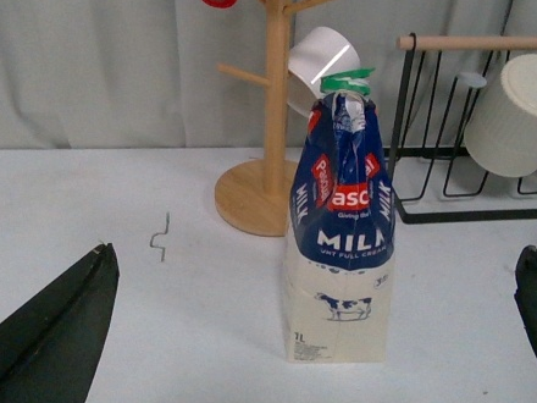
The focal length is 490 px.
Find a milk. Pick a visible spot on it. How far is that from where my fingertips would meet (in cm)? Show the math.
Where the fingertips would meet: at (306, 249), depth: about 10.2 cm
Milk: at (342, 230), depth: about 27.8 cm
Ahead = object depth - fingertip depth = 27.8 - 10.2 = 17.6 cm
Right of the fingertips: about 3.6 cm
Down from the fingertips: about 2.6 cm
Straight-line distance = sqrt(ahead^2 + right^2 + down^2) = sqrt(17.6^2 + 3.6^2 + 2.6^2) = 18.2 cm
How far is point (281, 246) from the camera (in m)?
0.475
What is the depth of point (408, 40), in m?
0.469
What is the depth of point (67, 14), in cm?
49.5
